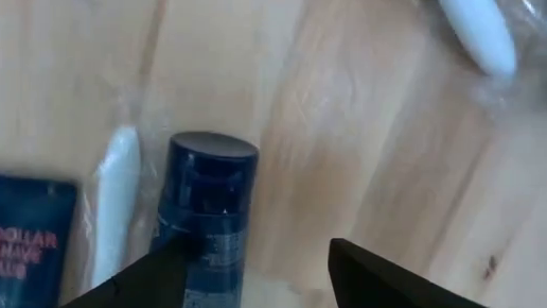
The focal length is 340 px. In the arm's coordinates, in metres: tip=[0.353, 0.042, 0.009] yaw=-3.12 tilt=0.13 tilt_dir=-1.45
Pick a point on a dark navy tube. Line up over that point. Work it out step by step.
Dark navy tube: pixel (10, 211)
Spot straight below the gripper: (256, 229)
Offset right in the image ≈ -0.088 m
Offset up in the image ≈ 0.009 m
Image right, in the arm's axes = (cos(yaw), sin(yaw)) = (cos(-3.12), sin(-3.12)) = (-1.000, -0.022)
Image up, in the arm's axes = (-sin(yaw), cos(yaw)) = (0.022, -1.000)
Move = offset right * image right + offset up * image up = -0.088 * (-1.000, -0.022) + 0.009 * (0.022, -1.000) = (0.088, -0.007) m
New position = tip + move = (0.353, 0.042) + (0.088, -0.007) = (0.441, 0.035) m
Distance to move = sqrt(0.088^2 + (-0.007)^2) = 0.088 m
Lined up before moving (within 0.02 m)? 0.088 >= 0.02, so no
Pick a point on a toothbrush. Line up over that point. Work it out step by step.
Toothbrush: pixel (491, 47)
Spot straight below the gripper: (256, 229)
Offset right in the image ≈ 0.070 m
Offset up in the image ≈ 0.063 m
Image right, in the arm's axes = (cos(yaw), sin(yaw)) = (cos(-3.12), sin(-3.12)) = (-1.000, -0.022)
Image up, in the arm's axes = (-sin(yaw), cos(yaw)) = (0.022, -1.000)
Move = offset right * image right + offset up * image up = 0.070 * (-1.000, -0.022) + 0.063 * (0.022, -1.000) = (-0.069, -0.065) m
New position = tip + move = (0.353, 0.042) + (-0.069, -0.065) = (0.284, -0.023) m
Distance to move = sqrt((-0.069)^2 + (-0.065)^2) = 0.095 m
Lined up before moving (within 0.02 m)? 0.095 >= 0.02, so no
